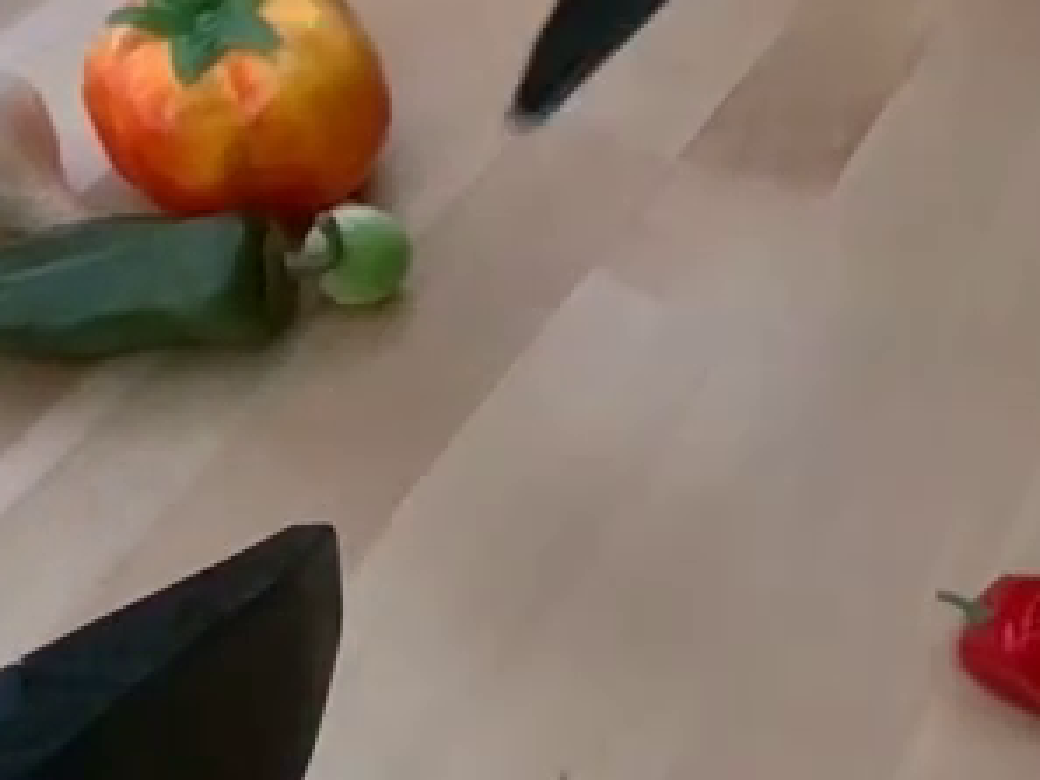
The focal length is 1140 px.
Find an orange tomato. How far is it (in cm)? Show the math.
Location: (239, 96)
Edge pixels: (143, 195), (339, 0)
Size in pixels = √((339 − 143)² + (195 − 0)²) = 276 px
Actual size ≈ 7.4 cm
Depth = focal length × actual size / size in pixels = 1140 × 7.4 / 276 = 30.6 cm
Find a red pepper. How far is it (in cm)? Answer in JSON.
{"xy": [1031, 641], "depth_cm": 26.9}
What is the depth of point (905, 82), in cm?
39.8
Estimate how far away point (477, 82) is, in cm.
37.9
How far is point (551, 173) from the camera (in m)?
0.361
